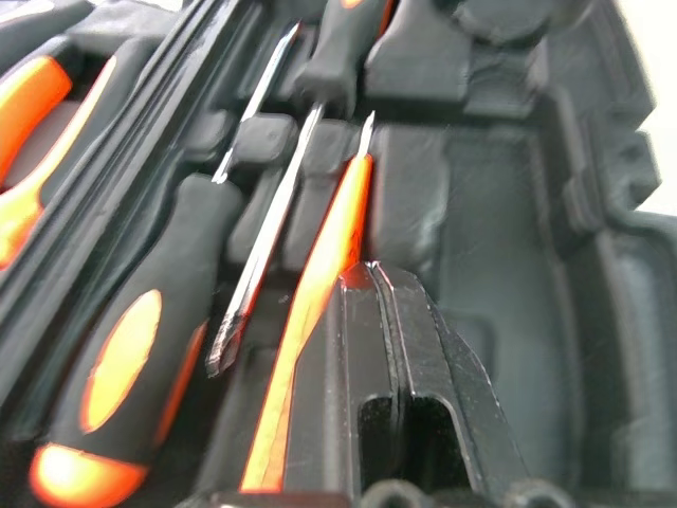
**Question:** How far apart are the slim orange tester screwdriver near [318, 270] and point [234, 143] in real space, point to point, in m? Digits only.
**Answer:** 0.055

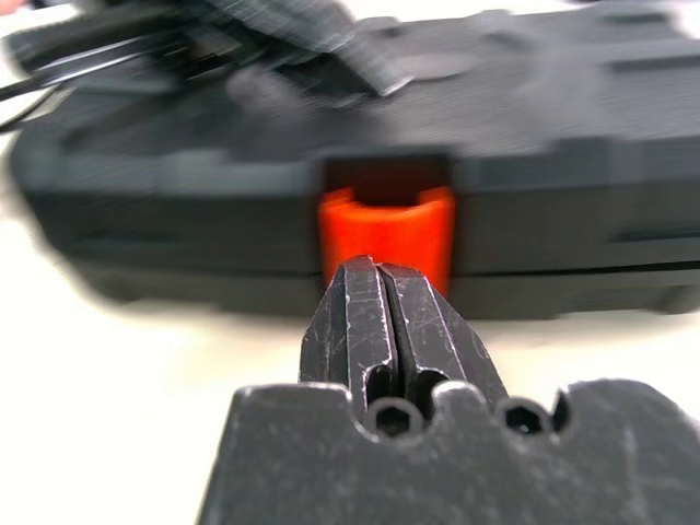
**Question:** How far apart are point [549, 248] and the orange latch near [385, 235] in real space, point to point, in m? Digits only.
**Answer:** 0.048

